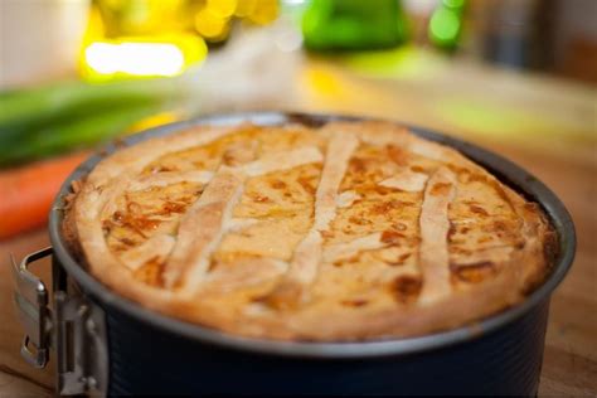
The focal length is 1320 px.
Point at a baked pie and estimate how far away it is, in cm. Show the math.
Pixel: (306, 231)
Edge pixels: (64, 219), (552, 246)
Span in pixels = √((552 − 64)² + (246 − 219)²) = 489 px
Actual span ≈ 23.2 cm
Distance = focal length × actual span ÷ span in pixels = 1320 × 23.2 ÷ 489 = 62.6 cm
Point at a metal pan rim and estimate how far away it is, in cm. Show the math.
Pixel: (310, 346)
Edge pixels: (57, 256), (571, 256)
Span in pixels = 571 − 57 = 514 px
Actual span ≈ 21.6 cm
Distance = focal length × actual span ÷ span in pixels = 1320 × 21.6 ÷ 514 = 55.5 cm
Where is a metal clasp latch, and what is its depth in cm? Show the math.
Pixel: (33, 310)
Edge pixels: (29, 255), (38, 367)
Span in pixels = √((38 − 29)² + (367 − 255)²) = 112 px
Actual span ≈ 5.2 cm
Distance = focal length × actual span ÷ span in pixels = 1320 × 5.2 ÷ 112 = 61.3 cm
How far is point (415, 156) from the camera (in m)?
0.727
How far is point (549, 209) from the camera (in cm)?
66.4
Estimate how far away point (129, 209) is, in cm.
64.4
